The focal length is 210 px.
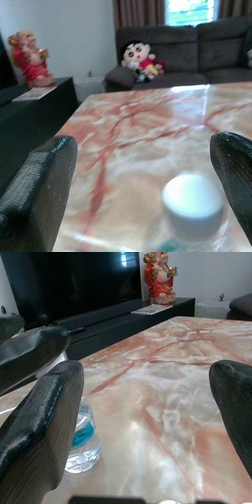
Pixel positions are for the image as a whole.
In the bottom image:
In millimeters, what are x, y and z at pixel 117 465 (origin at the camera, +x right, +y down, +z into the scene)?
(-11, 100, 244)

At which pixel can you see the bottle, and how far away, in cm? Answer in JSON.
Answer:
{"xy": [82, 444], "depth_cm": 22.3}

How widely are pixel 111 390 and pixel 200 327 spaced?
0.412 metres

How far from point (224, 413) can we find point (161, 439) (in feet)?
0.628

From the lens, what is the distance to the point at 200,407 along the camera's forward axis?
32.1cm

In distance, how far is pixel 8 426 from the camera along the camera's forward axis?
0.195ft

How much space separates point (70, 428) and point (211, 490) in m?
0.190

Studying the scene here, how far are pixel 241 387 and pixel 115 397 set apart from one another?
297 millimetres

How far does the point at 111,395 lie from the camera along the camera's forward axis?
0.373 m

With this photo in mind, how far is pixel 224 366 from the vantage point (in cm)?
9.2

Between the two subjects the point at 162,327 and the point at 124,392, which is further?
the point at 162,327

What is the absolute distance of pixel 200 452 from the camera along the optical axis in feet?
0.822

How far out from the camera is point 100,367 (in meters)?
0.479

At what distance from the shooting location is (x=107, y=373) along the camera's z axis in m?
0.452

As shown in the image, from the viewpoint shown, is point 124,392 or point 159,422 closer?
point 159,422

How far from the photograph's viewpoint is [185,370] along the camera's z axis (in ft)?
1.396

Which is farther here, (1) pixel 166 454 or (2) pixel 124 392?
(2) pixel 124 392

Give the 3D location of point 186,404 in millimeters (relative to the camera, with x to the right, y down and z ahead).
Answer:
(91, 40, 330)
